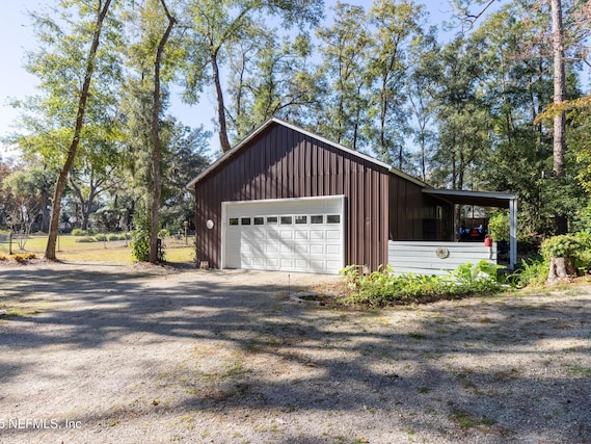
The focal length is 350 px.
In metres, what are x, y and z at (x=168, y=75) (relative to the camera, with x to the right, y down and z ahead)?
(-5.39, -6.24, 15.00)

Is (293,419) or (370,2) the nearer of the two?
(293,419)

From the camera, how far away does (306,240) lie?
418 inches

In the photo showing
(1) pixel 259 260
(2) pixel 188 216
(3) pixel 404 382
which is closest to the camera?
(3) pixel 404 382

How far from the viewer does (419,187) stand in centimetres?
1161

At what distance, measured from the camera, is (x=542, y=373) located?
10.2 feet

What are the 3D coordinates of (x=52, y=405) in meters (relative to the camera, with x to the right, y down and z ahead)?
(-2.01, 1.51, 2.93)

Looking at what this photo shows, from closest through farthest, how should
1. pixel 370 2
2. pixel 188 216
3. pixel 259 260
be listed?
pixel 259 260 < pixel 370 2 < pixel 188 216

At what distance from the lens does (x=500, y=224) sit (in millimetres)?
18153

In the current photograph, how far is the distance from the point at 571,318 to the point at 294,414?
419 centimetres

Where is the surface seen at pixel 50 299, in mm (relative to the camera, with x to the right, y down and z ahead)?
(-5045, 1604, 7277)

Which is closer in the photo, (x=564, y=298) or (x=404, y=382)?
(x=404, y=382)

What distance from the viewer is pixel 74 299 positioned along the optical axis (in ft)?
23.8

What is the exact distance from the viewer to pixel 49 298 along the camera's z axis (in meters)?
7.39

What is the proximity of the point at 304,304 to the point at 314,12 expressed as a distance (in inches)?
701

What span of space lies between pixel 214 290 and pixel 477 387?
6125 millimetres

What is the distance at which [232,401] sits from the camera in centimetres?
288

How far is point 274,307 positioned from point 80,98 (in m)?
13.1

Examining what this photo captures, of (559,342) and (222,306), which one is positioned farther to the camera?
(222,306)

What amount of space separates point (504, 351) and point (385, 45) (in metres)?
23.0

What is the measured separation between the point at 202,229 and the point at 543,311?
1021cm

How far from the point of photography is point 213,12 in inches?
722

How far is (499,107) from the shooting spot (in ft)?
72.3
